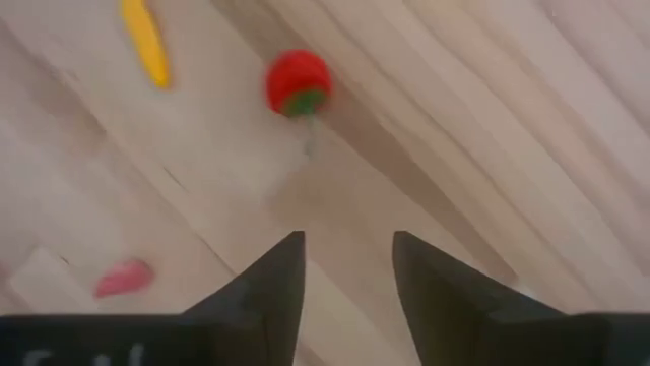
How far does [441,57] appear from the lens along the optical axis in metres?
0.206

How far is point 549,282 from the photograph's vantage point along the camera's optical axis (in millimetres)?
216

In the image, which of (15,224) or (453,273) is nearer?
(453,273)

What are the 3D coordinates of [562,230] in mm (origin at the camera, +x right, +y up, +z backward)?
(156, -29, -212)

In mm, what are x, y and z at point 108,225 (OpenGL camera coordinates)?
(-151, -27, -229)

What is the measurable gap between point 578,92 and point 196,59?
24.5cm

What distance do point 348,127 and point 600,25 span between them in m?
0.166

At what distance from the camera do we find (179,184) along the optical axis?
0.735 ft

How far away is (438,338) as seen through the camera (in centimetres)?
7.5

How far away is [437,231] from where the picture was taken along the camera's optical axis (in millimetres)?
217

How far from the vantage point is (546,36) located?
0.662ft

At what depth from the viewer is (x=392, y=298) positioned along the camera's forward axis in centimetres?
22.3

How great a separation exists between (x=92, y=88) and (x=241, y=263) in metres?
0.157

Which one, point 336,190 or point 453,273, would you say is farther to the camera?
point 336,190

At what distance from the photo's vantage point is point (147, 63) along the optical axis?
211 millimetres

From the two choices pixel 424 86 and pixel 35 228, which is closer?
pixel 424 86

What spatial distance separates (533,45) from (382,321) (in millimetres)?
203
